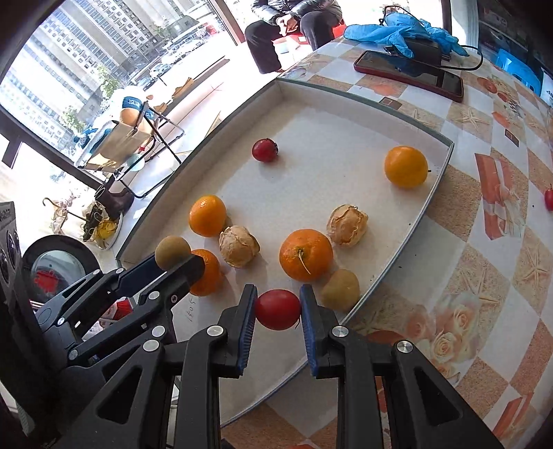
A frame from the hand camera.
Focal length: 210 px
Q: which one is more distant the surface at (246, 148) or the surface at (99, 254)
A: The surface at (99, 254) is farther.
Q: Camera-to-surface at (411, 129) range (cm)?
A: Around 13.7 centimeters.
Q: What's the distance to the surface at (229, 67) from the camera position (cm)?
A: Somewhere near 134.2 centimeters.
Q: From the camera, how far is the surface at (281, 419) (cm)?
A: Around 12.2 centimeters.
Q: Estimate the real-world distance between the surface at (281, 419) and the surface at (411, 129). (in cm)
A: They're about 25.8 centimeters apart.
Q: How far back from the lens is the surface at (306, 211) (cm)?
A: Maybe 17.0 centimeters.
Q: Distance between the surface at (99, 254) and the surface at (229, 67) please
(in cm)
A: 188.4 centimeters or so.
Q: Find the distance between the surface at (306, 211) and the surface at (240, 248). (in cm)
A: That's roughly 6.1 centimeters.
